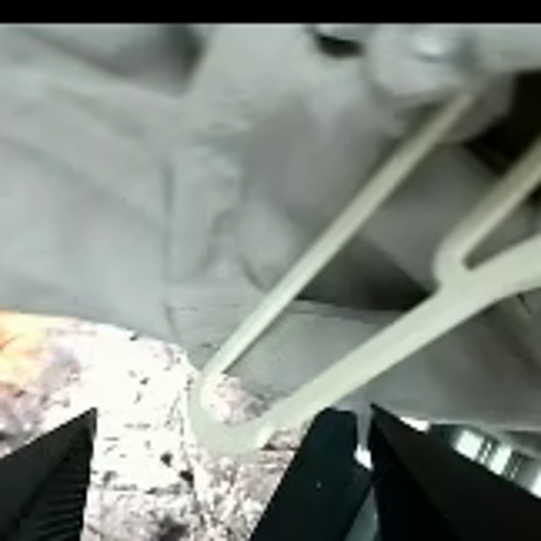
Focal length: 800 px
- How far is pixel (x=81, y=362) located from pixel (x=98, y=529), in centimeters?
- About 7 cm, straight-line.
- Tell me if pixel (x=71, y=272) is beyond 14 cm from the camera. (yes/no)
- yes
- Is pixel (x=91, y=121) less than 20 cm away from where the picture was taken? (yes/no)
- no
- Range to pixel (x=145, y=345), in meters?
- Somewhere near 0.31 m.
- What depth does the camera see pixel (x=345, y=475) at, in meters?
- Maybe 0.36 m.
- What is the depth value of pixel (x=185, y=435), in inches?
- Estimated at 13 in.
